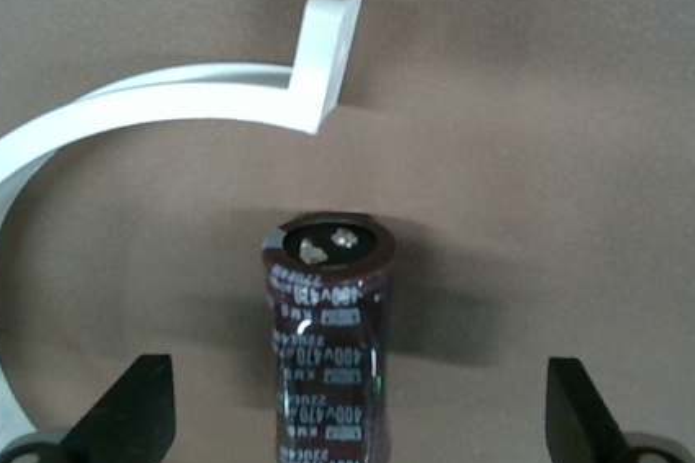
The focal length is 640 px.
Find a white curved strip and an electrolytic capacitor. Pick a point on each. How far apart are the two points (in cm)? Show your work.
White curved strip: pixel (17, 179), depth ≈ 13.8 cm
Electrolytic capacitor: pixel (329, 354), depth ≈ 13.6 cm
Offset across the image ≈ 7.8 cm
Depth offset = 13.8 − 13.6 = 0.2 cm
Total distance = √(offset across the image² + depth offset²) = √(7.8² + 0.2²) = 7.8 cm
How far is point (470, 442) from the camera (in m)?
0.18
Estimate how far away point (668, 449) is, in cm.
11.1
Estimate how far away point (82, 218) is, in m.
0.16
